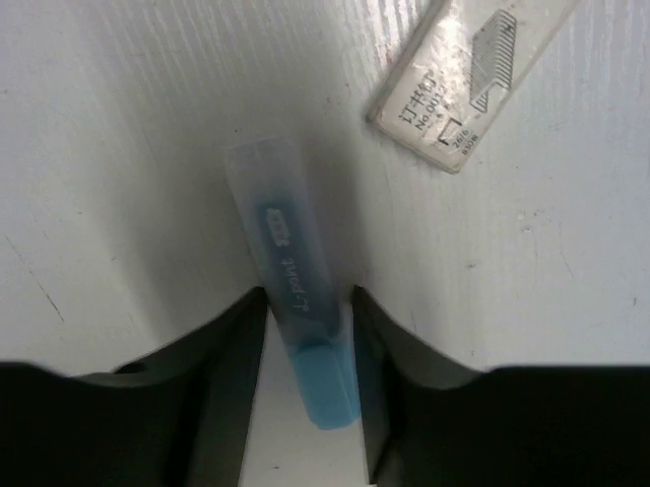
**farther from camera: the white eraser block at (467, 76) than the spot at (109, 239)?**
no

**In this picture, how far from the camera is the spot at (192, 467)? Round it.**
approx. 7 centimetres

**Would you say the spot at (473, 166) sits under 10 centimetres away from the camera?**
no

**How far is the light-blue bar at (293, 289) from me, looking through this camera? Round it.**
approx. 13 centimetres

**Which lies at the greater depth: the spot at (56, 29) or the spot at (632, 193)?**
the spot at (632, 193)

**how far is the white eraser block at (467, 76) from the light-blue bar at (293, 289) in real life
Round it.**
approx. 8 centimetres

